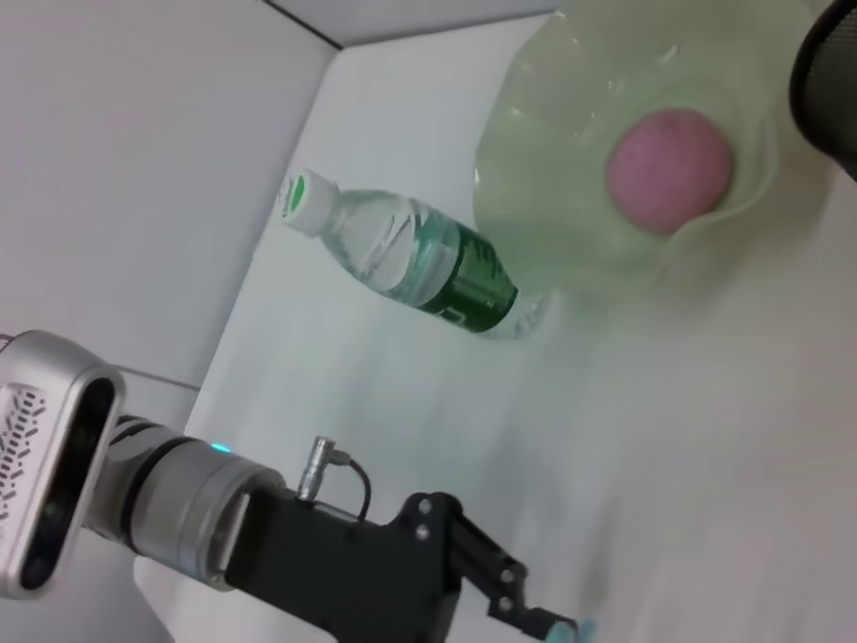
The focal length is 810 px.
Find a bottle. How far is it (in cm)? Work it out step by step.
Location: (409, 261)
Edges: (391, 298), (430, 208)
Apparent size = sqrt((430 - 391)^2 + (298 - 208)^2) = 98 px
True size: about 5.6 cm
Distance from the camera = focal length * true size / apparent size = 810 * 5.6 / 98 = 46.3 cm
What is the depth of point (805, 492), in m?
0.36
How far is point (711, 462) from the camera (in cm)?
39.8
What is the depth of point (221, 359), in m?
0.83
